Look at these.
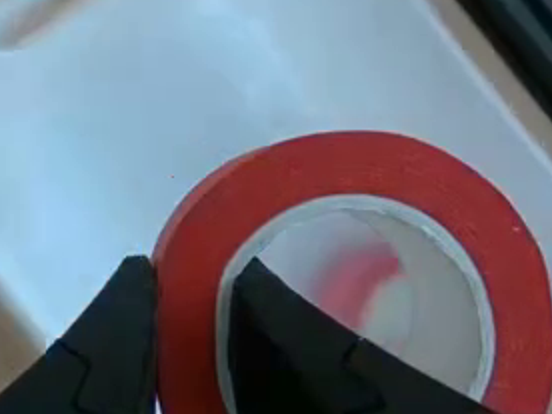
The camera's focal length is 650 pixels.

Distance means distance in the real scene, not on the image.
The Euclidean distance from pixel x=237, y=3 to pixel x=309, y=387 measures 210 millimeters.
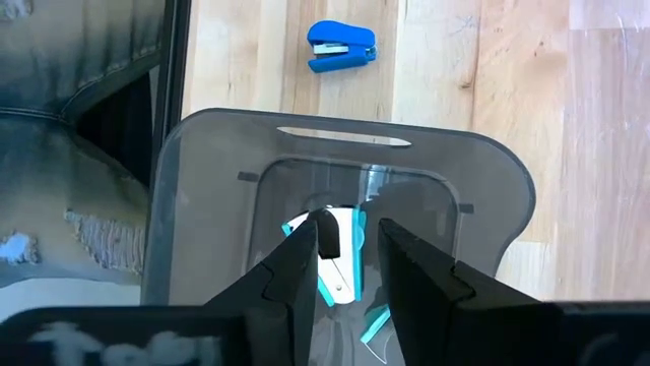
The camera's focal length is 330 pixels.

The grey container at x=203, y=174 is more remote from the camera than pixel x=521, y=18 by 38 millimeters.
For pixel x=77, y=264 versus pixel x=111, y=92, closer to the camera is pixel x=77, y=264.
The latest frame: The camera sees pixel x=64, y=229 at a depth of 457 millimeters.
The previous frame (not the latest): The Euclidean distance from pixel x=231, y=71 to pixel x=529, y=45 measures 115 millimeters.
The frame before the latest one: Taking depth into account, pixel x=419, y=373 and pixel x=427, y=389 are 3 millimeters apart.
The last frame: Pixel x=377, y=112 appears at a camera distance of 196 millimeters.
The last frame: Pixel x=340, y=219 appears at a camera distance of 171 millimeters.
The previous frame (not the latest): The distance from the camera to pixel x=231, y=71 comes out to 248 millimeters.
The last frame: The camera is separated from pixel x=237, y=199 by 211 millimeters.
